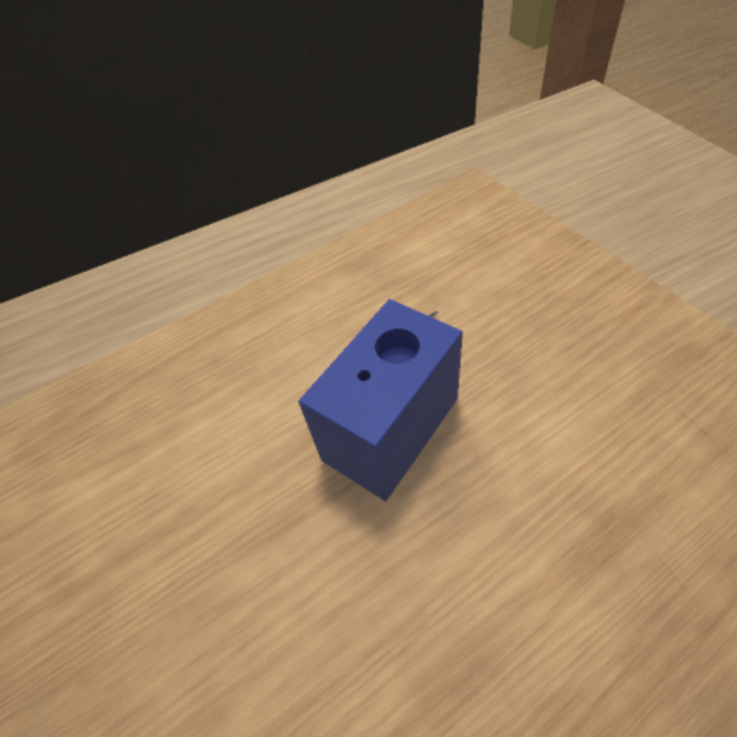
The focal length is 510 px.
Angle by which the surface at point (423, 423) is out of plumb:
0°
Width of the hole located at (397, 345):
2.5 cm
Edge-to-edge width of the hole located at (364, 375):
0.7 cm
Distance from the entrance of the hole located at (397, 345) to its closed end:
1.6 cm
